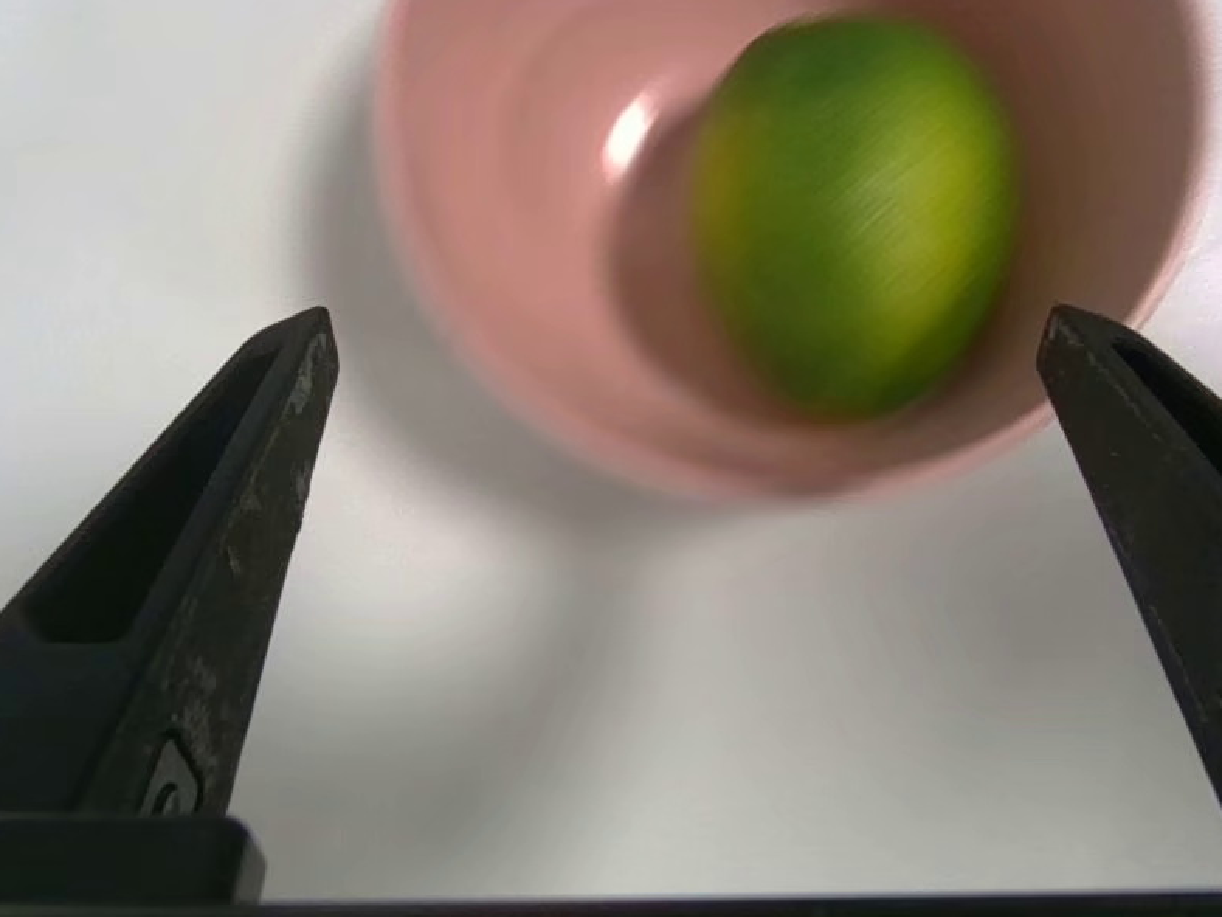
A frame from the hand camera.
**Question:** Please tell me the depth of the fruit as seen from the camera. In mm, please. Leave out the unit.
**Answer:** 187

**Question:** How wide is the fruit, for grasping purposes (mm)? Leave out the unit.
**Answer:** 64

